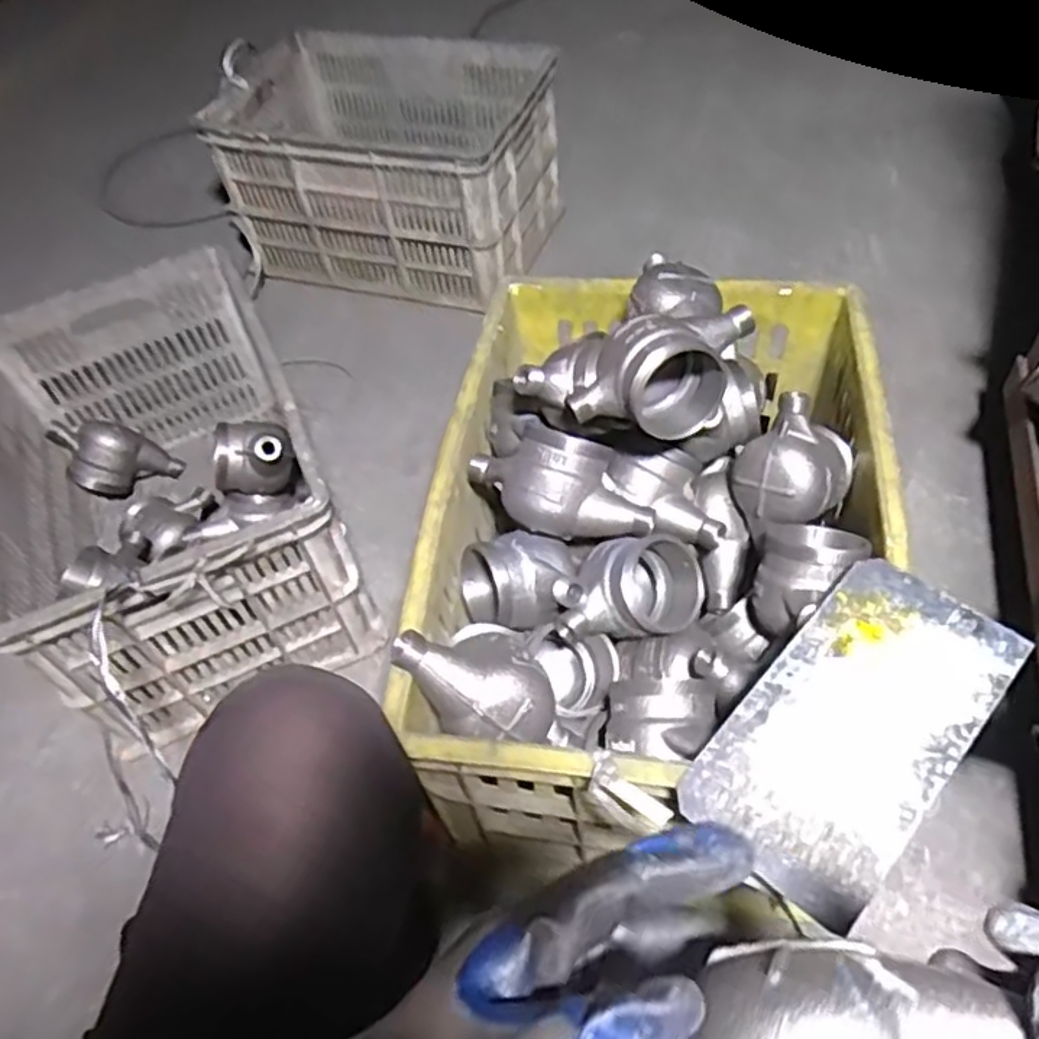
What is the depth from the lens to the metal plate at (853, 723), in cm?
53.2
